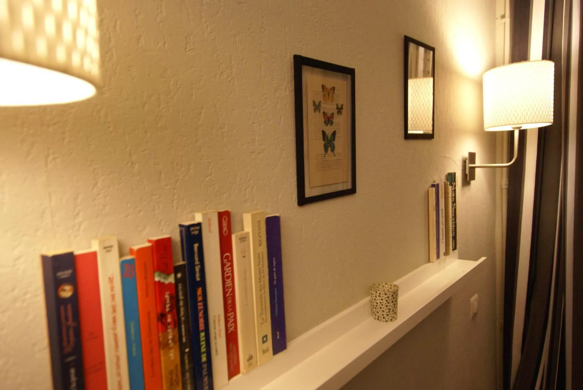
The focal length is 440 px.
The z-distance from the camera to the white book @ (214,297) is 56.1 centimeters.
From where the picture was taken, the red book @ (229,294) is about 58.3 centimeters away.
Depth-wise, of the black book @ (63,320) and the wall sconce lamp @ (515,103), the nearer is the black book.
In this image, the depth of the blue book @ (276,283) is roughly 64.6 centimeters.
The range from the camera to the spotted candle holder @ (384,301) is 81.3 centimeters.
Measured from the camera, the farther of the spot at (214,37) and the spot at (104,297) is the spot at (214,37).
The real-world distance between the blue book @ (276,283) and the black book @ (63,320) is approximately 29.2 centimeters.
